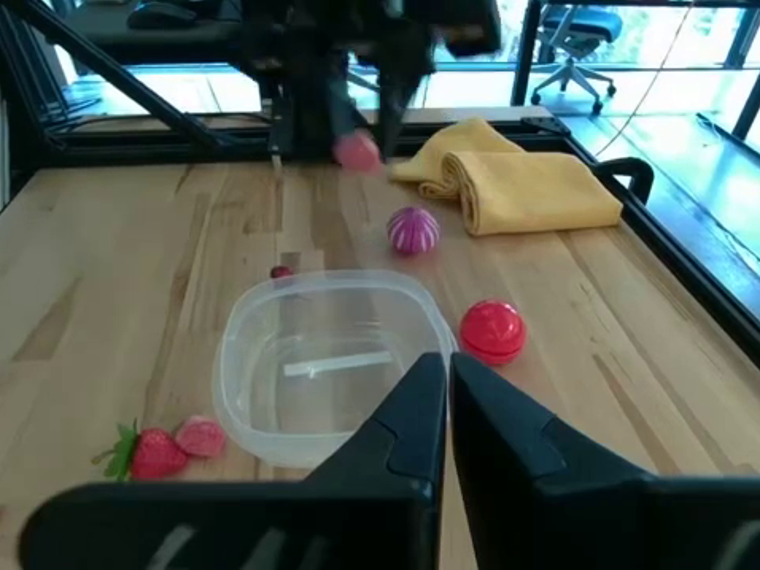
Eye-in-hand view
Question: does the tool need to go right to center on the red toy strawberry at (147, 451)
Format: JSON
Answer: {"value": false}

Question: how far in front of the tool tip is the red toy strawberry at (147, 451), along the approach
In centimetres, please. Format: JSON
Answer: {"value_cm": 17.9}

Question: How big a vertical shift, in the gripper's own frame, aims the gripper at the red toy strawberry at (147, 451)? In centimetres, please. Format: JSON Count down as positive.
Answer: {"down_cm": 16.3}

